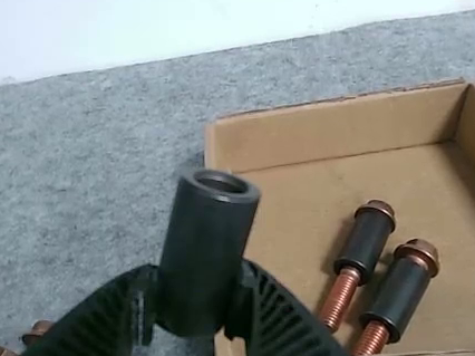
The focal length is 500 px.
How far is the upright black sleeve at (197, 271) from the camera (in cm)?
12.1
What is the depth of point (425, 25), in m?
0.43
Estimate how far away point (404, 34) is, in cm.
42.7
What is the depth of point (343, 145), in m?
0.31
